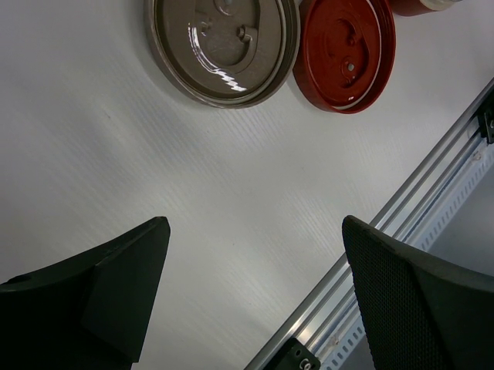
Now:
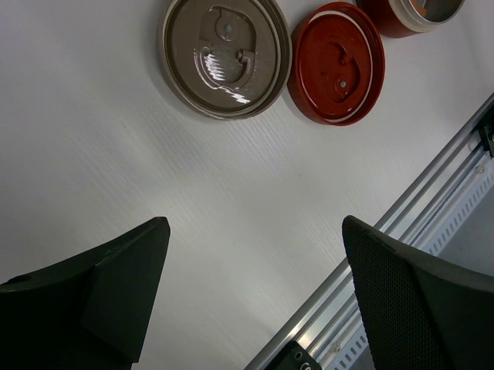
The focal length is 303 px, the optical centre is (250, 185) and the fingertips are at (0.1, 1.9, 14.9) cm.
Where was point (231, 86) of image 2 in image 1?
[232, 69]
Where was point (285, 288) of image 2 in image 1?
[285, 286]
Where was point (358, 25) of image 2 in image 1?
[369, 1]
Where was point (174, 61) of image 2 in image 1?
[166, 39]
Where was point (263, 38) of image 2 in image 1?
[268, 13]
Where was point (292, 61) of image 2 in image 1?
[299, 41]
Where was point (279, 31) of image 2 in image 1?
[286, 5]
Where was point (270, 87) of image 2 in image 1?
[274, 70]
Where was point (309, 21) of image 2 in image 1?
out of view
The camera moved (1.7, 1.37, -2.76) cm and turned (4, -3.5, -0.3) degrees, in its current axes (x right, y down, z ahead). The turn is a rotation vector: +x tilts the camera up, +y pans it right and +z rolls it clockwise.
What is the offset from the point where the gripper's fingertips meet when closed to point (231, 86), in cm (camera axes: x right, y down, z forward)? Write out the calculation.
Match in image 1: (232, 69)
Lens distortion: small
Without the rotation = (232, 69) rotated by (-4, 3.5, 0.3) degrees = (251, 93)
Disparity in x = 251 - 231 = 20 px
Pixels from centre = 251 - 250 = 1 px
Depth = (focal length · move right - pixels from centre · move ahead) / disparity = (303 · 1.7 - 1 · (-2.76)) / 20 = (515.1 - (-2.76)) / 20 = 517.86 / 20 = 25.9 cm
Right of the camera = (x - centre x) · depth / focal length = (231 - 250) · 25.9 / 303 = -1.6 cm
Down from the camera = (y - centre y) · depth / focal length = (86 - 185) · 25.9 / 303 = -8.5 cm
From the fingertips = (right, down, depth) - fingertips = (-1.6, -8.5, 25.9) - (0.1, 1.9, 14.9) = (-1.7, -10.4, 11.0) cm
Is that point where the fingertips would close? no
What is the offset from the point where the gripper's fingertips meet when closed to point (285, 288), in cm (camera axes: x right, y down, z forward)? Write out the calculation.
Match in image 1: (285, 286)
Lens distortion: small
Without the rotation = (285, 286) rotated by (-4, 3.5, 0.3) degrees = (305, 311)
Disparity in y = 311 - 288 = 23 px
Pixels from centre = 311 - 185 = 126 px
Depth = (focal length · move down - pixels from centre · move ahead) / disparity = (303 · 1.37 - 126 · (-2.76)) / 23 = (415.11 - (-347.76)) / 23 = 762.87 / 23 = 33.2 cm
Right of the camera = (x - centre x) · depth / focal length = (285 - 250) · 33.2 / 303 = 3.8 cm
Down from the camera = (y - centre y) · depth / focal length = (288 - 185) · 33.2 / 303 = 11.3 cm
From the fingertips = (right, down, depth) - fingertips = (3.8, 11.3, 33.2) - (0.1, 1.9, 14.9) = (3.7, 9.4, 18.3) cm
Is that point where the fingertips would close? no
